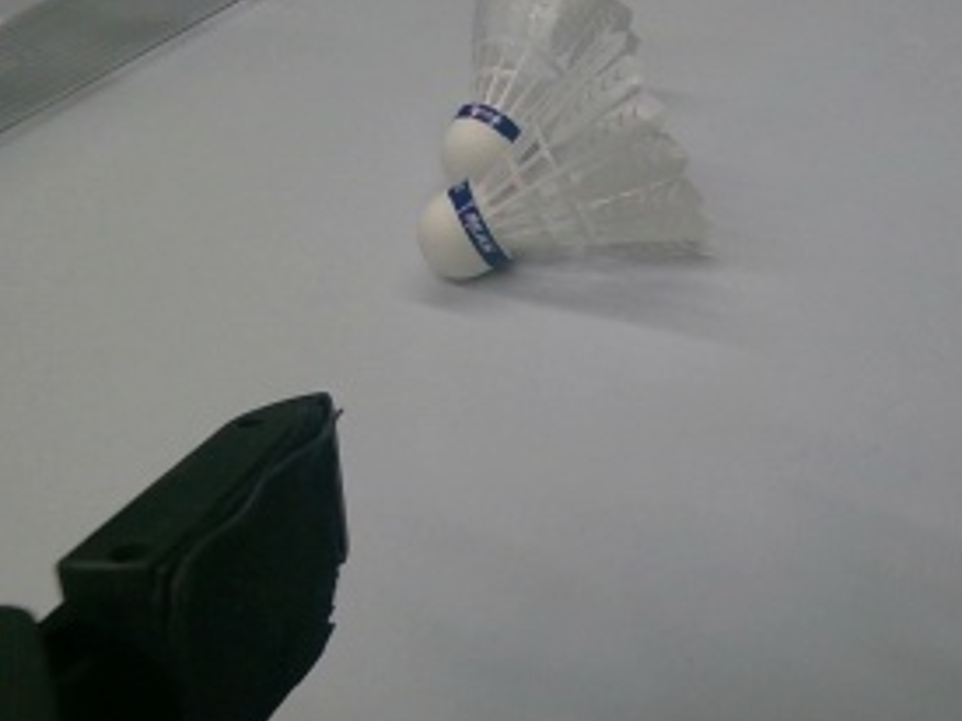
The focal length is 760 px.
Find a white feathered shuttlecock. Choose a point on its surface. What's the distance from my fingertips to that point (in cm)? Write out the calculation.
Where the fingertips would meet: pixel (654, 422), depth ≈ 11.2 cm
White feathered shuttlecock: pixel (592, 194), depth ≈ 20.2 cm
Ahead = object depth - fingertip depth = 20.2 - 11.2 = 9.0 cm
Right of the fingertips ≈ -0.9 cm
Down from the fingertips ≈ -5.5 cm
Total distance = √(ahead² + right² + down²) = √(9.0² + (-0.9)² + (-5.5)²) = 10.6 cm
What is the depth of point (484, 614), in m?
0.154
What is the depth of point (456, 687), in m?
0.144
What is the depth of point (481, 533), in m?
0.167
